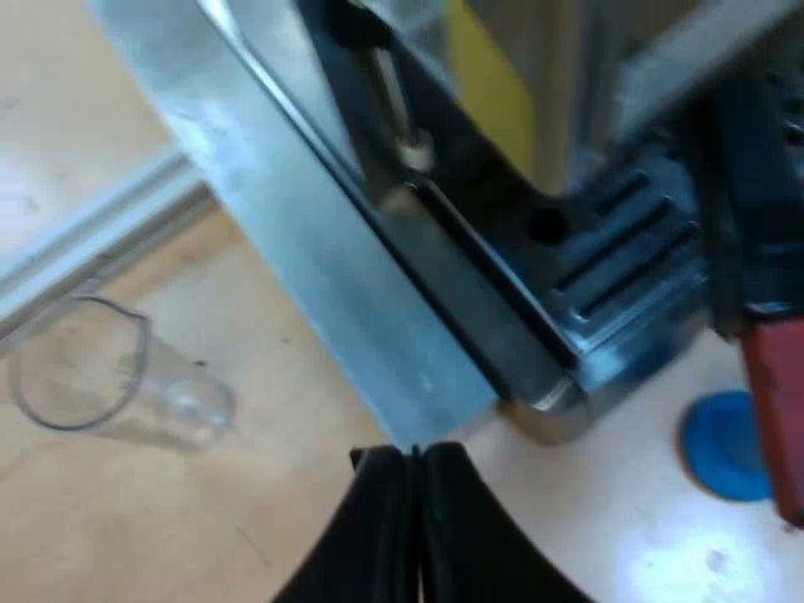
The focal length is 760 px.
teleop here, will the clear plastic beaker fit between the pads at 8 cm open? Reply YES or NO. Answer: YES
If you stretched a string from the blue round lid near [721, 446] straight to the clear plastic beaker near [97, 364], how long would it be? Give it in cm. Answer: I'd say 27.0 cm.
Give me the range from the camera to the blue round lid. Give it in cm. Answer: It's 34.4 cm away.
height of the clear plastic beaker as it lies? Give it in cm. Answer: It's 11.2 cm tall.
